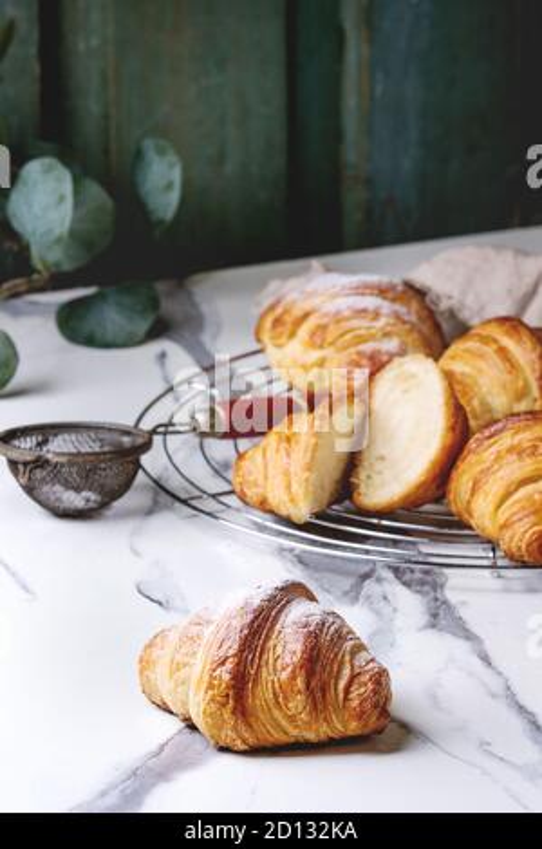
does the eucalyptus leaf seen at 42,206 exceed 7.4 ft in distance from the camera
No.

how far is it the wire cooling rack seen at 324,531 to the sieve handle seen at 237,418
About 0.5 ft.

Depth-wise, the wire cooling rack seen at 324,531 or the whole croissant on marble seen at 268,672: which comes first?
The whole croissant on marble.

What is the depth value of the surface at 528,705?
About 3.7 ft.

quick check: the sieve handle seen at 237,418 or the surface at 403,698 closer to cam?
The surface at 403,698.

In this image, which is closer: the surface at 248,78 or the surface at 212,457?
The surface at 212,457.

